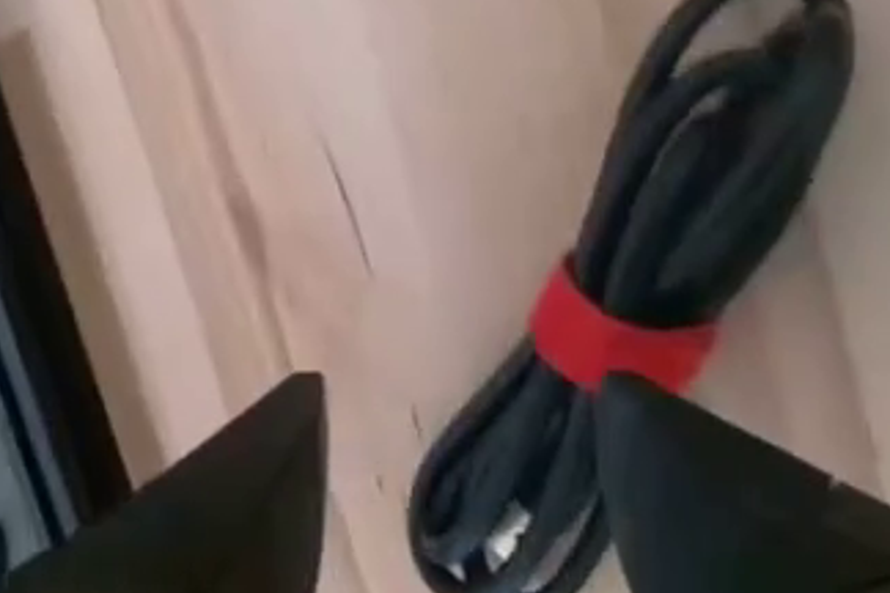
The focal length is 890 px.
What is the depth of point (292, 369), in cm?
20.5
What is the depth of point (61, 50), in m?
0.217
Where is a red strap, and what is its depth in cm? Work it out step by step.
Location: (591, 347)
Edges: (537, 309), (694, 376)
Span in pixels = √((694 - 537)² + (376 - 309)²) = 171 px
True span ≈ 2.7 cm
Depth = focal length × true span / span in pixels = 890 × 2.7 / 171 = 14.1 cm
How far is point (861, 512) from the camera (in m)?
0.070
